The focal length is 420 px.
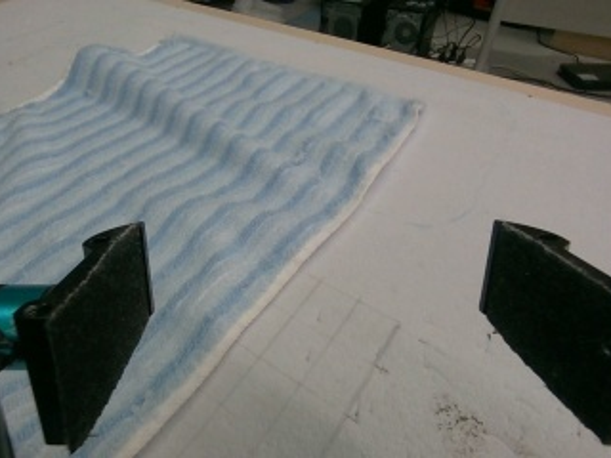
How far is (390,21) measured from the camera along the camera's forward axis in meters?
1.604

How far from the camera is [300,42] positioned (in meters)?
0.411

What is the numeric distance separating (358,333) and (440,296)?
4.4 centimetres

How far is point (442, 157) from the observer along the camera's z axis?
0.274m

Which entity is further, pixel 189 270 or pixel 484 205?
pixel 484 205

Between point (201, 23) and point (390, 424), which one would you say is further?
point (201, 23)

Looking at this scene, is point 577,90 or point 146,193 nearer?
point 146,193

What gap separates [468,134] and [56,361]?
0.958 ft

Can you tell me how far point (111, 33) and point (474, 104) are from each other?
359 millimetres

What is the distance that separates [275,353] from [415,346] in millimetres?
57

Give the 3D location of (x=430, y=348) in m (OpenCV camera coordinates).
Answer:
(0.051, 0.049, 0.174)

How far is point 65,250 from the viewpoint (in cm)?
19.8

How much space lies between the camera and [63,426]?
63mm

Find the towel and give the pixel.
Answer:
(157,155)

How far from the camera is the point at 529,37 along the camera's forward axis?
224.2cm

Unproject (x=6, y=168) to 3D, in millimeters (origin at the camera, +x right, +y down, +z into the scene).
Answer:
(-183, -37, 239)

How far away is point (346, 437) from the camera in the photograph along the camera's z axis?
0.145m

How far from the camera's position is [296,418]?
14.9 centimetres
